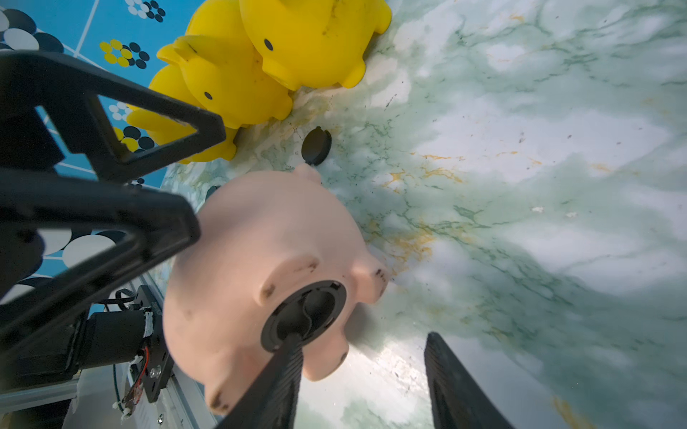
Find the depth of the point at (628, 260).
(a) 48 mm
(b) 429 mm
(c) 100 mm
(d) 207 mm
c
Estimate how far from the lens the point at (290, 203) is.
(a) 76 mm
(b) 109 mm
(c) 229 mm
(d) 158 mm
b
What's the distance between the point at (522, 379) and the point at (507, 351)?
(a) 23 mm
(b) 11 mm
b
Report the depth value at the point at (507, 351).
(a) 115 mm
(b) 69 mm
a
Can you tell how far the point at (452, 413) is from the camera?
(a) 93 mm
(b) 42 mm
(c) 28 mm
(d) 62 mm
d
